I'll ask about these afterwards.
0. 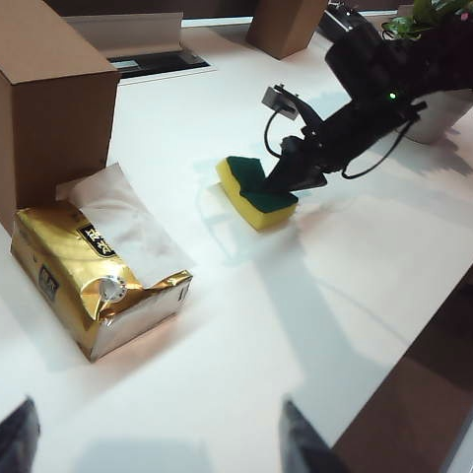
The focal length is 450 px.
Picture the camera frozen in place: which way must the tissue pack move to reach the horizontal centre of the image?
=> right
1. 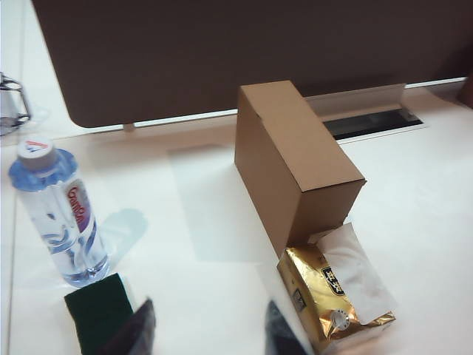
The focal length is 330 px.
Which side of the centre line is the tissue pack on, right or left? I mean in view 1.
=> right
